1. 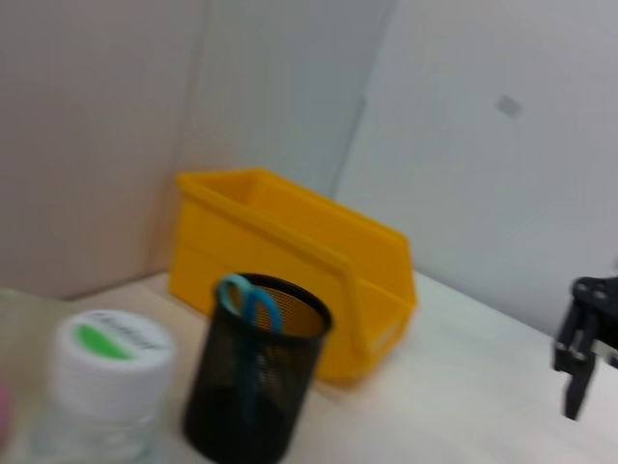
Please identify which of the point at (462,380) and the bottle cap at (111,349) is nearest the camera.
The bottle cap at (111,349)
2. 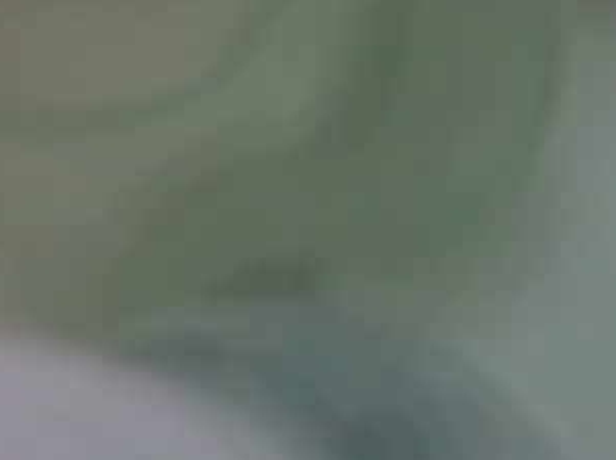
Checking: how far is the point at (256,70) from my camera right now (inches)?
9.3in
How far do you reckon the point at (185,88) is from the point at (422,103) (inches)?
1.8in
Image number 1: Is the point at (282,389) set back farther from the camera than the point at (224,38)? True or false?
False
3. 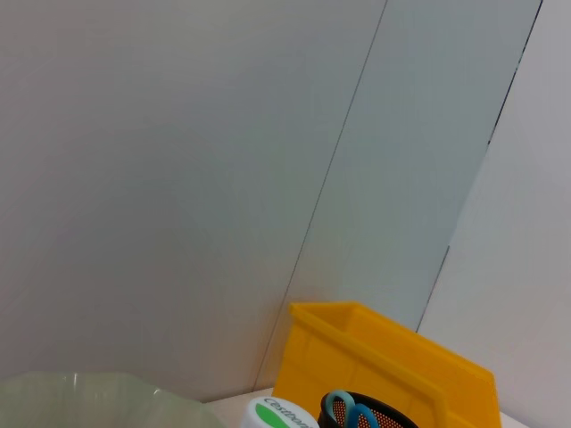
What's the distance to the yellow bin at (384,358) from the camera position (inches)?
20.4in
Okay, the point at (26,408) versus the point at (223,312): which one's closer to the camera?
The point at (26,408)
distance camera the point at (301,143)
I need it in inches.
21.9in
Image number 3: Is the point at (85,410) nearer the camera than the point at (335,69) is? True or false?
True
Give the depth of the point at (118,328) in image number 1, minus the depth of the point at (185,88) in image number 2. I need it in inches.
-2.7in
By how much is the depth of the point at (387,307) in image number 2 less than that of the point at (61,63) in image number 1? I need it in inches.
7.3in
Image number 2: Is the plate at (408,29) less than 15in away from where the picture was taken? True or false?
True
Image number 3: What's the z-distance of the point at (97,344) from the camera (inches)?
17.7in
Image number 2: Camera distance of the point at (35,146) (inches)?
9.5in
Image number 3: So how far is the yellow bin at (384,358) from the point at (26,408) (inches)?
12.1in
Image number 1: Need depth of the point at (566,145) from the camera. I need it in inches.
31.0in
